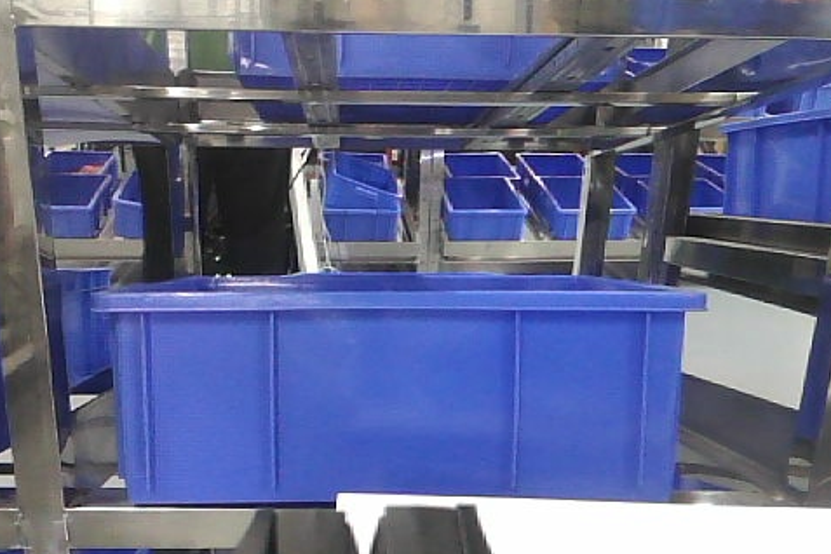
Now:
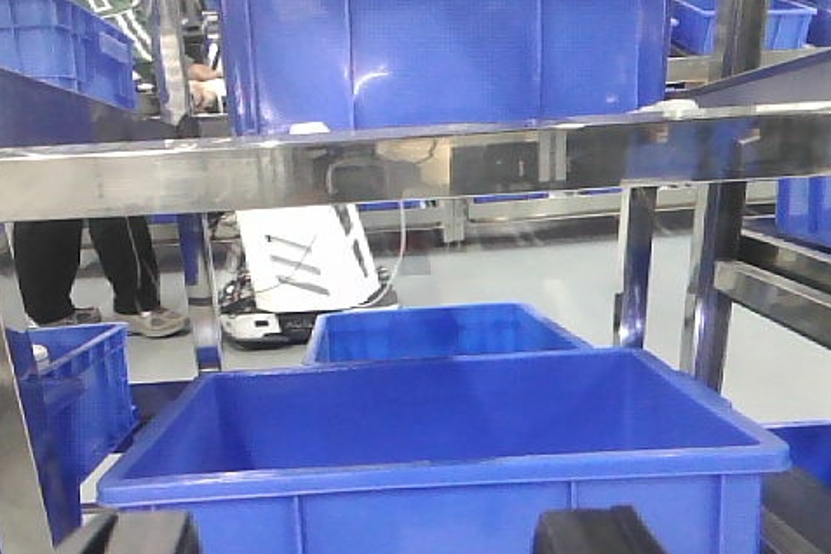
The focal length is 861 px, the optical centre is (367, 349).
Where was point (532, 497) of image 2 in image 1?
[482, 330]
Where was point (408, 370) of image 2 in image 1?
[376, 284]
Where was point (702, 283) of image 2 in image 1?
[652, 254]
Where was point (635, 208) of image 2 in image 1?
[593, 188]
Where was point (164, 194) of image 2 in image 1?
[174, 16]
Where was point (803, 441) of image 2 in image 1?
hidden
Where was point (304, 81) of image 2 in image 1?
hidden
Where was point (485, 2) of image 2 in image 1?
out of view
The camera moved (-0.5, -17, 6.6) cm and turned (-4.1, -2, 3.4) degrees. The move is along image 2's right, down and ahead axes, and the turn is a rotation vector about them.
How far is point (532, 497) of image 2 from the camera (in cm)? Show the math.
Match in image 1: (482, 330)
Lens distortion: small
Corrected for the turn = (482, 330) rotated by (4.1, 2, -3.4) degrees = (510, 260)
Disparity in y = 260 - 497 = -237 px
Pixels from centre = 260 - 349 = -89 px
Depth = (focal length * move down - pixels from centre * move ahead) / disparity = (861 * (-17) - (-89) * 6.6) / (-237) = (-14637 - (-587.4)) / (-237) = -14049.6 / (-237) = 59.3 cm
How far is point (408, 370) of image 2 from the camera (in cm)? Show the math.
Match in image 1: (376, 284)
Lens distortion: small
Corrected for the turn = (376, 284) rotated by (4.1, 2, -3.4) degrees = (401, 220)
Disparity in y = 220 - 370 = -150 px
Pixels from centre = 220 - 349 = -129 px
Depth = (focal length * move down - pixels from centre * move ahead) / disparity = (861 * (-17) - (-129) * 6.6) / (-150) = (-14637 - (-851.4)) / (-150) = -13785.6 / (-150) = 91.9 cm
